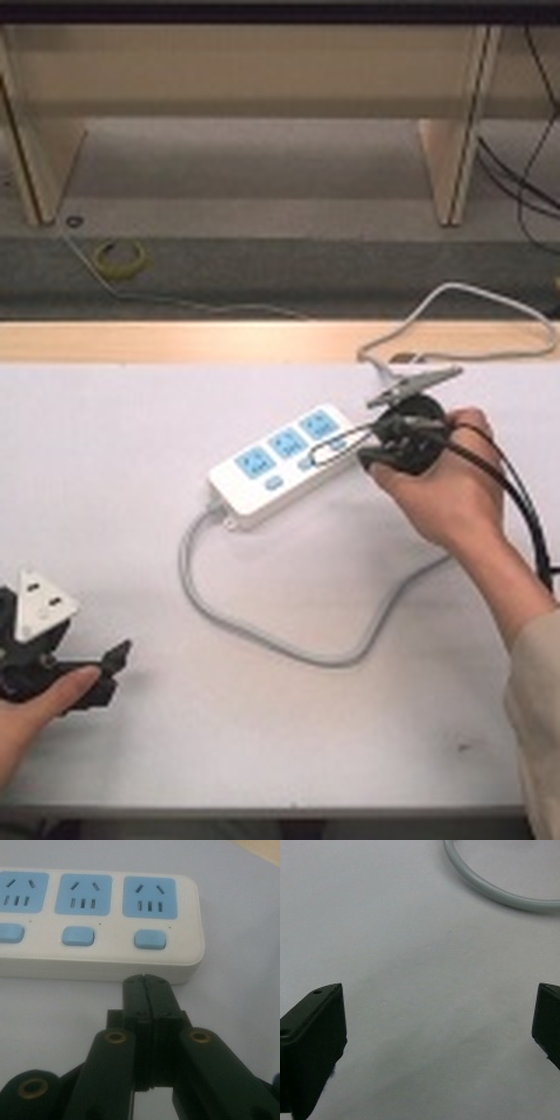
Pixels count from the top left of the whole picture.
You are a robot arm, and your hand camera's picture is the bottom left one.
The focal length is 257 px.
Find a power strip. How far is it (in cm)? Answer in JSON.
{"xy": [66, 926], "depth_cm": 15.4}
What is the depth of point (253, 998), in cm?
16.9
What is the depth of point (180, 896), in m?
0.166
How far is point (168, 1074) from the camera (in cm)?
7.9
